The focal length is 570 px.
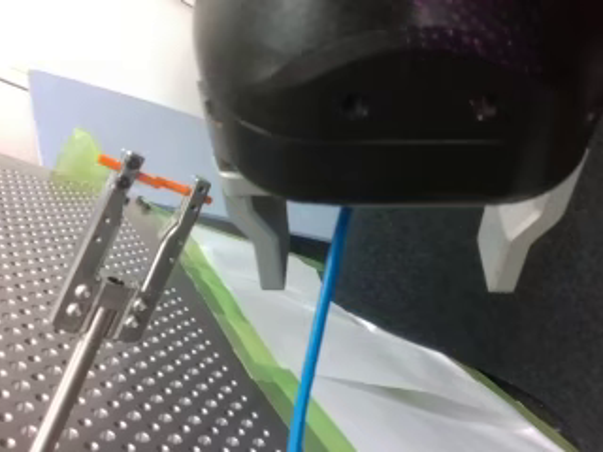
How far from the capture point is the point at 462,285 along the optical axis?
820 millimetres

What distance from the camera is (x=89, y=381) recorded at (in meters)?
0.363

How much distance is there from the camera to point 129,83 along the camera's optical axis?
1361 mm

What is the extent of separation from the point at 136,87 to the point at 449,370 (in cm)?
99.1

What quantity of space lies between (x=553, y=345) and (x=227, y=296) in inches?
17.33

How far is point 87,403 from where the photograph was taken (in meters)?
0.339

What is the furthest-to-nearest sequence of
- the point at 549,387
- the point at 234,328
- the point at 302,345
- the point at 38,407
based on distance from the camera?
the point at 549,387 → the point at 302,345 → the point at 234,328 → the point at 38,407

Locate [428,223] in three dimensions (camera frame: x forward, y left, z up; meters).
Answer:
(0.841, -0.189, 0.004)

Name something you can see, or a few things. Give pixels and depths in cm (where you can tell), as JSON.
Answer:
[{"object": "orange pin", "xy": [161, 181], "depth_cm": 19.9}, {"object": "blue cable", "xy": [321, 330]}]

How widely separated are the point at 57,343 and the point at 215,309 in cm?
19.7

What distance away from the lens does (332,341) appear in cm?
66.5

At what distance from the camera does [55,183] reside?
2.443 feet

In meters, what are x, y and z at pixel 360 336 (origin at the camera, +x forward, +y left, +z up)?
(0.759, -0.079, -0.148)

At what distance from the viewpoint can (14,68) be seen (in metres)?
1.180

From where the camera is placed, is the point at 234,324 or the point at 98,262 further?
the point at 234,324

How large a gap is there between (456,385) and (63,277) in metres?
0.478

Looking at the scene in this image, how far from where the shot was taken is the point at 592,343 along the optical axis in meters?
0.681

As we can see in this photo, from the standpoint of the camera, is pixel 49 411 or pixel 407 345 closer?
pixel 49 411
